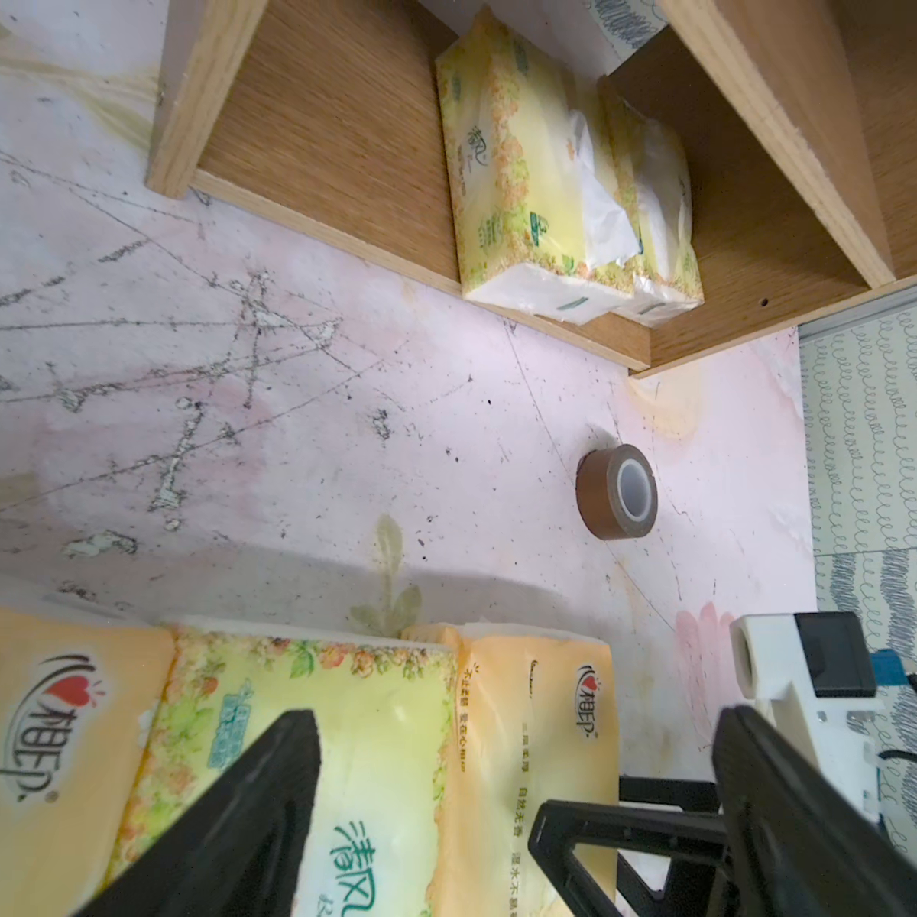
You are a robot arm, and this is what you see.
Input: If you push the brown tape roll sideways from its left side, as seen from the camera, does it move toward the gripper or away from the gripper?
(A) away from the gripper
(B) toward the gripper
Output: (A)
Input: If this photo were printed and then turned round through a full circle, which side would the brown tape roll be on, right or left?
(A) right
(B) left
Output: (A)
Input: Sweeping upward from the bottom border of the picture, would the brown tape roll be reached before the yellow-green tissue pack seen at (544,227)?
(A) yes
(B) no
Output: (A)
